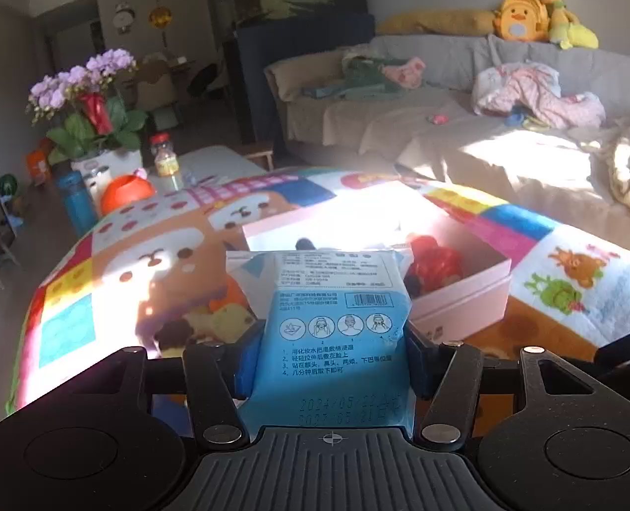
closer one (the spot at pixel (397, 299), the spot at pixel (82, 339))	spot at pixel (397, 299)
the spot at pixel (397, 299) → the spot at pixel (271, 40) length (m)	2.299
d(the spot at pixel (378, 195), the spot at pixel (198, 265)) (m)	0.237
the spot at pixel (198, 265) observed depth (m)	0.453
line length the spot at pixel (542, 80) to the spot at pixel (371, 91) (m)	0.753
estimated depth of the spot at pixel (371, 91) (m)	1.502
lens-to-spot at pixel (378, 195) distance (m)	0.418
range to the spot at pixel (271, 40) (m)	1.986
